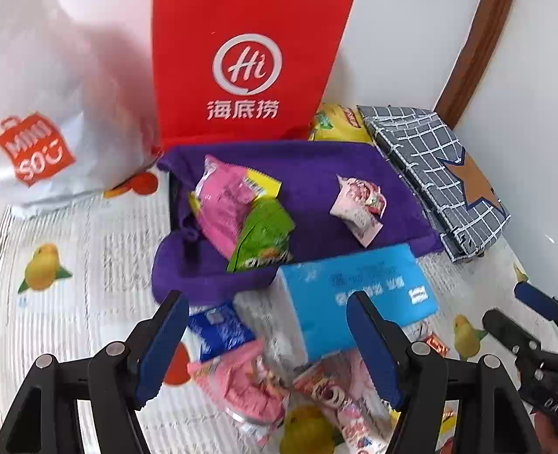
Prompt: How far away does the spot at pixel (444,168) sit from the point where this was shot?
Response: 18.6 inches

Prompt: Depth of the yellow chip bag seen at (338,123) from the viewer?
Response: 17.5 inches

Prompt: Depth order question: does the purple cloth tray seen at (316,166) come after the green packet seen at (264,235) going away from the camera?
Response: yes

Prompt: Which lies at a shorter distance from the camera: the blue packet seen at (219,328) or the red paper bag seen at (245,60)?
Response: the blue packet

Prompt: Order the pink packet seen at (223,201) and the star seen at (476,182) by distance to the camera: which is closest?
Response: the pink packet

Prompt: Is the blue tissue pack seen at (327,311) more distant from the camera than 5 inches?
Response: yes

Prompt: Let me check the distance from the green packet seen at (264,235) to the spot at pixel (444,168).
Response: 17.4 inches

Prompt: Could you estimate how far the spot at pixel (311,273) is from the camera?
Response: 9.1 inches

